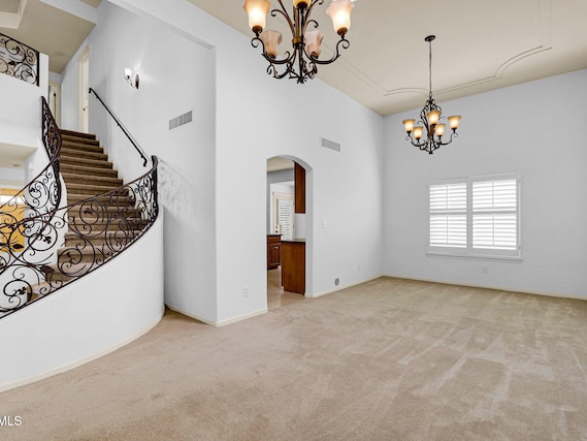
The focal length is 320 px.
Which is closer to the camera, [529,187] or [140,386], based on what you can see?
[140,386]

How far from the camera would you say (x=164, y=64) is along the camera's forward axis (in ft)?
16.0

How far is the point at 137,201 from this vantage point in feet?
18.2

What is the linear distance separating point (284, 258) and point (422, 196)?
348 centimetres

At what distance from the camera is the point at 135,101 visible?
5.55 metres

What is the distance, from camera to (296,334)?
3819 millimetres

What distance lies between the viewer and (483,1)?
384cm

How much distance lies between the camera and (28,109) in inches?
209

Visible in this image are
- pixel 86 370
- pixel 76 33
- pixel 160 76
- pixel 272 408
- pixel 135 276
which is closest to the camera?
pixel 272 408

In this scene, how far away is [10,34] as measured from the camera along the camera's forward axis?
285 inches

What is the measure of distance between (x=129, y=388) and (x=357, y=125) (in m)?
6.09

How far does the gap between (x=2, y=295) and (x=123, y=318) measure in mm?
1982

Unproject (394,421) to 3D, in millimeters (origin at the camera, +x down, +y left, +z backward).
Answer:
(1356, -678, -2198)

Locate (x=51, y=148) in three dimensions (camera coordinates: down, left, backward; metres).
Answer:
(-1.19, 4.00, -5.14)

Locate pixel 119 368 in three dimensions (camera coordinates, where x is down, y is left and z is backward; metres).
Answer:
(1.35, 1.59, -2.87)

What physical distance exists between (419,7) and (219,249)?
12.5ft

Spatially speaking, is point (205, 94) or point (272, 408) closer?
point (272, 408)

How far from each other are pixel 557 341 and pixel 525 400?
171 cm

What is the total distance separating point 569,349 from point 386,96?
512cm

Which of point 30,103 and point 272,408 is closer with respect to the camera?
point 272,408

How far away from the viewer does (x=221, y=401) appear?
7.83 feet

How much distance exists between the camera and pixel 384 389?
2.60 m

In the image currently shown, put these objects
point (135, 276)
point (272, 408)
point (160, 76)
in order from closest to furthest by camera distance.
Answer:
point (272, 408)
point (135, 276)
point (160, 76)
